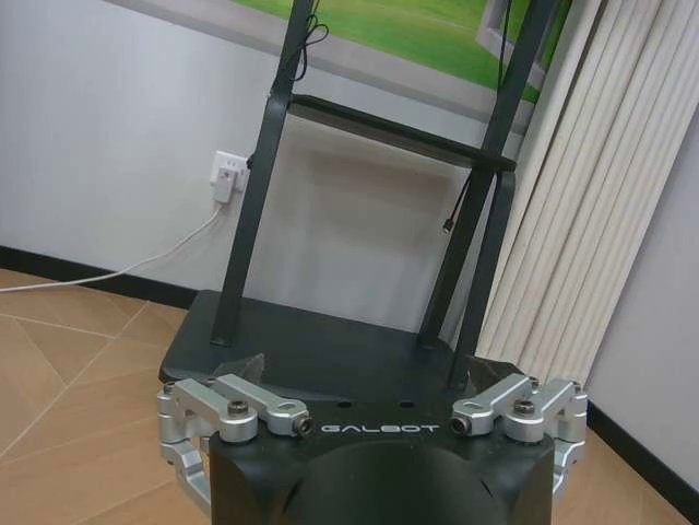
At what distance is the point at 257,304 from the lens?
111.4 centimetres

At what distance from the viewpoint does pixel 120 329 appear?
3.181ft

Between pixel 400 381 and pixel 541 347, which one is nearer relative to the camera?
pixel 400 381

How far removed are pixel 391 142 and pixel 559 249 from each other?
0.517 m

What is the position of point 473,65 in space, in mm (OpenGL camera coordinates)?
(333, 515, -1089)

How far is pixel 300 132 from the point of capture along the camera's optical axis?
1.086 m

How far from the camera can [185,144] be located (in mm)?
1066

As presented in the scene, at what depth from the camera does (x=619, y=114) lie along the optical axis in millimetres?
1016

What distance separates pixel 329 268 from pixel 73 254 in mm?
671

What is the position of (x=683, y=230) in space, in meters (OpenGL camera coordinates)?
(0.830, 0.087, -1.033)

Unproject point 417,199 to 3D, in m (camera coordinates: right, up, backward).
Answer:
(0.201, 0.180, -1.163)

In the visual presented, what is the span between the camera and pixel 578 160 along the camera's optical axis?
1.028 m

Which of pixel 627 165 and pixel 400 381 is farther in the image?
pixel 627 165

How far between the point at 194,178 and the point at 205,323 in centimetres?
39.6

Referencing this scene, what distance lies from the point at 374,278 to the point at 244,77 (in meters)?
0.620

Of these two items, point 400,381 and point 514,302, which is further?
point 514,302

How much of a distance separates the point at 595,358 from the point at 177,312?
3.823 ft

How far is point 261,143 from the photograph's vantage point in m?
0.821

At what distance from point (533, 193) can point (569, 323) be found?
369 mm

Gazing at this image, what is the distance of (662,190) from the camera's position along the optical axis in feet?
3.631

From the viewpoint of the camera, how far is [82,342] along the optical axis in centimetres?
87.4
